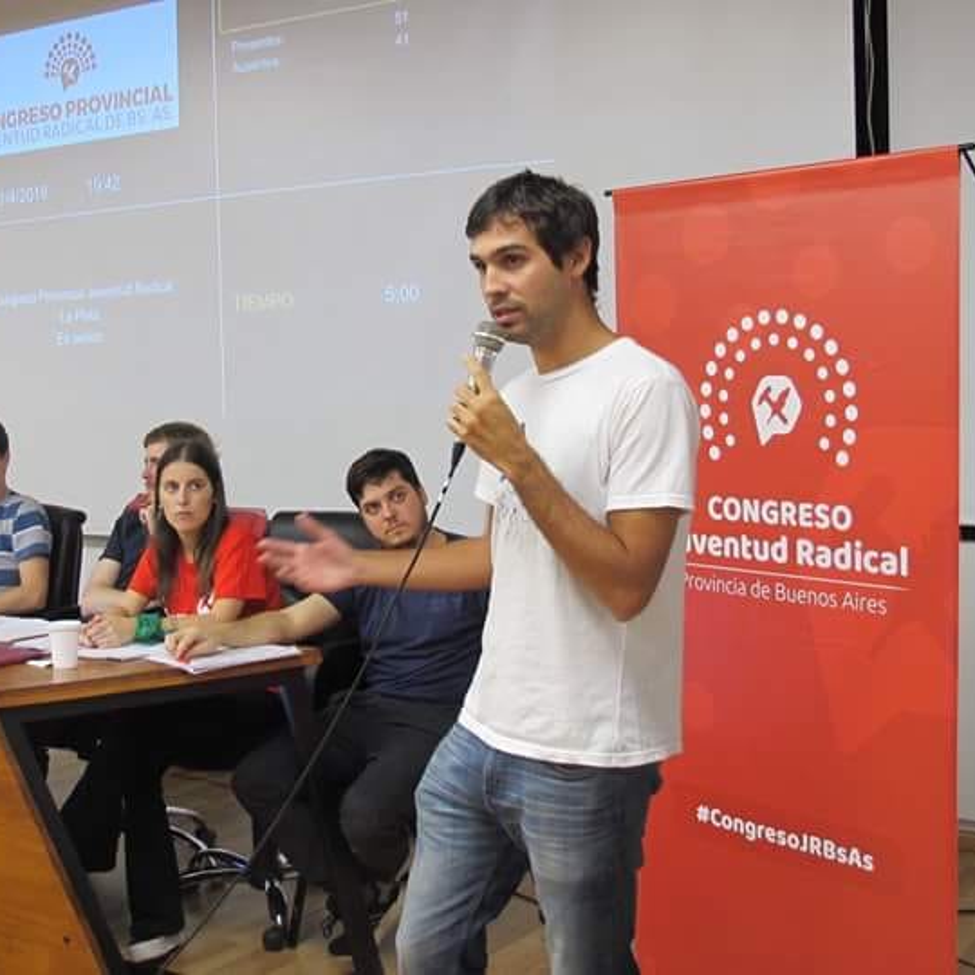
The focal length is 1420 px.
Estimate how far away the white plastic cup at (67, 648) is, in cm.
265.8
